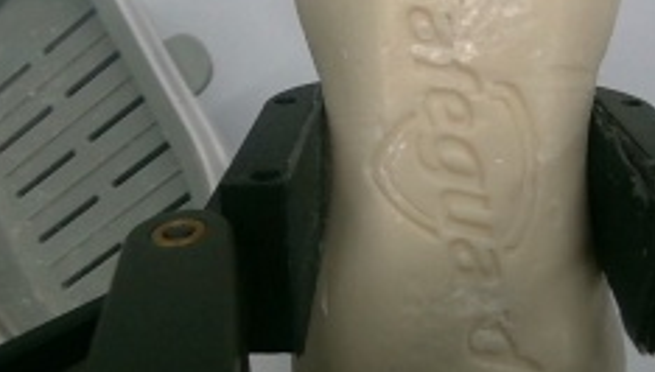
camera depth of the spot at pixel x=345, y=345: 0.095 m
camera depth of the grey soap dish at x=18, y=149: 0.200 m
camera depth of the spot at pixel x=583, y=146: 0.093 m
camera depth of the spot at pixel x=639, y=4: 0.207 m
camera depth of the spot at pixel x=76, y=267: 0.195 m
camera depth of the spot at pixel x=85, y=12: 0.188 m
